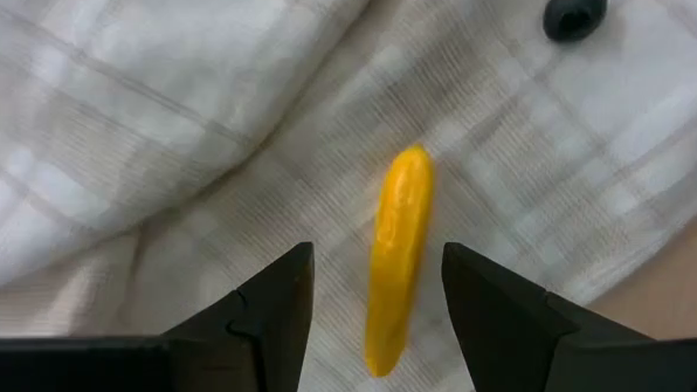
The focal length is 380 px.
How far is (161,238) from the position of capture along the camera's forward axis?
0.11m

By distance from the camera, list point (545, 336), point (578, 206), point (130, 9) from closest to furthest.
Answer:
point (545, 336), point (130, 9), point (578, 206)

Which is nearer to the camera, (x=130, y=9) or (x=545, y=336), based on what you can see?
(x=545, y=336)

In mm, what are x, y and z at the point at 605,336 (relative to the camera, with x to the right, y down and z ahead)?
(40, 22, 58)

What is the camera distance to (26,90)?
9.5cm

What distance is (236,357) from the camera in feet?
0.16

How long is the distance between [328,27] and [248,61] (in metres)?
0.02

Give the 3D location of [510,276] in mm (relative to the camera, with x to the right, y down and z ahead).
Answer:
(35, 18, 82)

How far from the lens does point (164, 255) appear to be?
10.8 centimetres

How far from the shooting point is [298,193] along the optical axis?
113 millimetres

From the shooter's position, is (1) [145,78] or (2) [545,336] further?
(1) [145,78]

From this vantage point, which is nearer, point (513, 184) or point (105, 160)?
point (105, 160)

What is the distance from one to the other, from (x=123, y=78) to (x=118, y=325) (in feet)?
0.23

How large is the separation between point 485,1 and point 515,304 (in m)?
0.09

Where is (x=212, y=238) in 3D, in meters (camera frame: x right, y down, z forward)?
(-0.040, 0.012, 0.111)

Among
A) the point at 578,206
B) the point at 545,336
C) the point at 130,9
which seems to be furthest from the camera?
the point at 578,206

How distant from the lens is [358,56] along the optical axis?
10.3cm

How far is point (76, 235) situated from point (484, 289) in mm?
101

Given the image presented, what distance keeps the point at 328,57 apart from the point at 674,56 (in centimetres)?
9.6

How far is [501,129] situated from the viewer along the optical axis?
0.12 meters

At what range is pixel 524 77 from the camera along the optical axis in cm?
11.2

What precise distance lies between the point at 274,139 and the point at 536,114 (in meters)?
0.08

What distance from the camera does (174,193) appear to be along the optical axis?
10.0 cm
